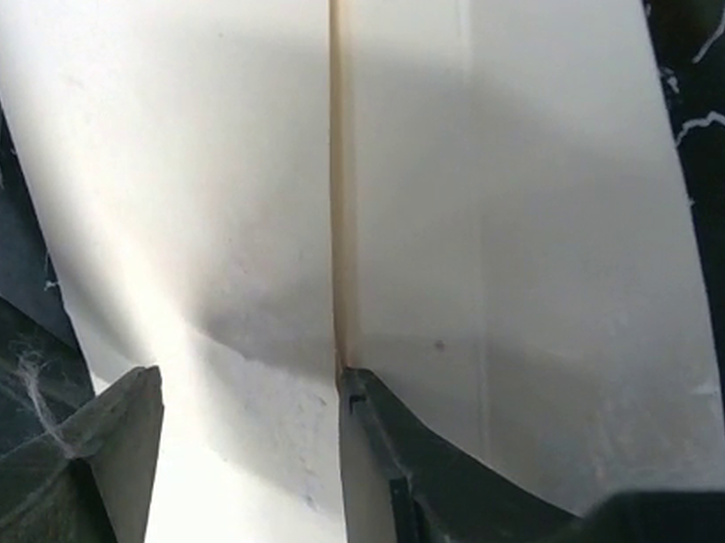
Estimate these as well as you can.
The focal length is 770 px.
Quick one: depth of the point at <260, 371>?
About 16.4 centimetres.
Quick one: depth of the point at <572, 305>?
About 12.2 centimetres.
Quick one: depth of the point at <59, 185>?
About 16.8 centimetres.
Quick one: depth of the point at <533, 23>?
About 10.7 centimetres.
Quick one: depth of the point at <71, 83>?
About 15.2 centimetres.
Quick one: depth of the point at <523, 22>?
About 10.7 centimetres.
